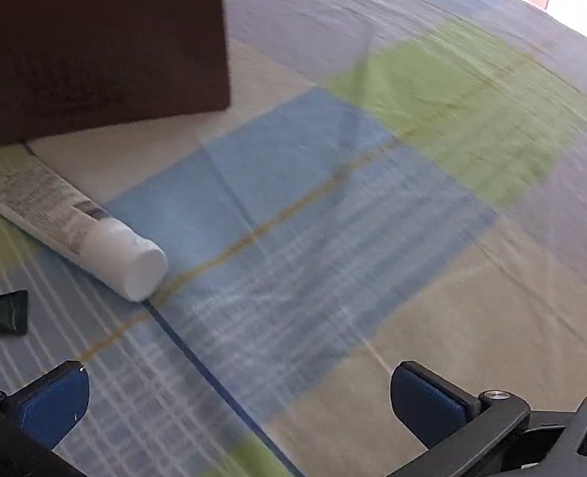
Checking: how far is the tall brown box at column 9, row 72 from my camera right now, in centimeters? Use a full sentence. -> Measured from the camera, the tall brown box at column 9, row 72 is 23.7 centimeters away.
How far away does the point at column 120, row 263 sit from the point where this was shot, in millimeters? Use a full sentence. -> Relative to the camera, the point at column 120, row 263 sits at a depth of 202 millimeters.
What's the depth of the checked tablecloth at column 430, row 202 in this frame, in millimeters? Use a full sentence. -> The distance between the lens and the checked tablecloth at column 430, row 202 is 257 millimeters.
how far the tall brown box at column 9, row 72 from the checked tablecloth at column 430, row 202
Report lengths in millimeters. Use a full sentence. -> The direct distance between the tall brown box at column 9, row 72 and the checked tablecloth at column 430, row 202 works out to 253 millimeters.
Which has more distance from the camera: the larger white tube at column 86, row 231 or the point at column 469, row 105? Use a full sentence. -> Of the pair the point at column 469, row 105 and the larger white tube at column 86, row 231, the one farther out is the point at column 469, row 105.
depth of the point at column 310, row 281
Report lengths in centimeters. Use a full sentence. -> The point at column 310, row 281 has a depth from the camera of 22.7 centimeters.
